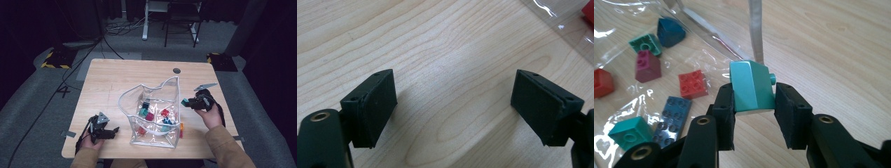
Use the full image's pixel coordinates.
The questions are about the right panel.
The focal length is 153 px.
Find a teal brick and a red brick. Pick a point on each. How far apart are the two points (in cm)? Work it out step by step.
Teal brick: pixel (751, 87), depth: about 8.9 cm
Red brick: pixel (692, 84), depth: about 19.8 cm
Gap across the image: about 7.0 cm
Depth gap = 19.8 - 8.9 = 10.9 cm
Distance = sqrt(gap across the image^2 + depth gap^2) = sqrt(7.0^2 + 10.9^2) = 13.0 cm
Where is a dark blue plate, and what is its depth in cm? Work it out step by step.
Pixel: (673, 115)
Edges: (660, 118), (684, 127)
Span in the image = sqrt((684 - 660)^2 + (127 - 118)^2) = 26 px
Actual span: about 3.2 cm
Distance = focal length * actual span / span in the image = 153 * 3.2 / 26 = 18.8 cm
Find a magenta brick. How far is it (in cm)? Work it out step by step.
Pixel: (648, 64)
Edges: (648, 50), (648, 80)
Span in the image = 80 - 50 = 30 px
Actual span: about 4.4 cm
Distance = focal length * actual span / span in the image = 153 * 4.4 / 30 = 22.4 cm
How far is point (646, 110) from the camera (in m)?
0.211
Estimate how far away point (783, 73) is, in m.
0.214
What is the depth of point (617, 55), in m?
0.252
